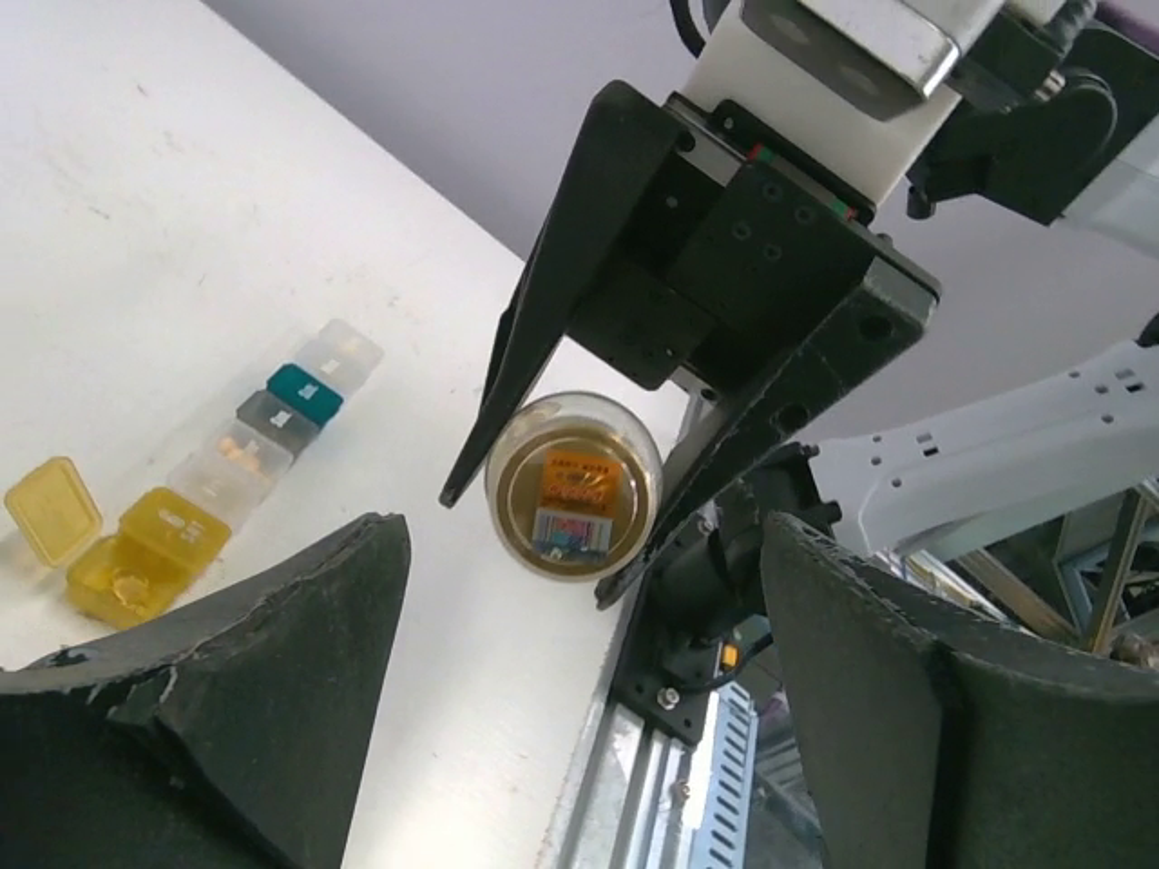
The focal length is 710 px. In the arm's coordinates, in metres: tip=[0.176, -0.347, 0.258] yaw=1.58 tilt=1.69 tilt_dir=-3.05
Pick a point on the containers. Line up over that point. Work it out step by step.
Containers: at (236, 467)
Going straight down, the gripper lands at: (254, 851)
Gap right in the image ≈ -0.073 m
Gap up in the image ≈ 0.154 m
Image right, in the arm's axes = (cos(yaw), sin(yaw)) = (cos(1.58), sin(1.58)) = (-0.009, 1.000)
Image up, in the arm's axes = (-sin(yaw), cos(yaw)) = (-1.000, -0.009)
Move = gap right · image right + gap up · image up = -0.073 · (-0.009, 1.000) + 0.154 · (-1.000, -0.009) = (-0.153, -0.074) m
Target = tip + move = (0.176, -0.347) + (-0.153, -0.074) = (0.023, -0.421) m
Length of the move = √((-0.153)² + (-0.074)²) = 0.170 m
Lined up to begin with (within 0.02 m)? 0.170 ≥ 0.02, so no
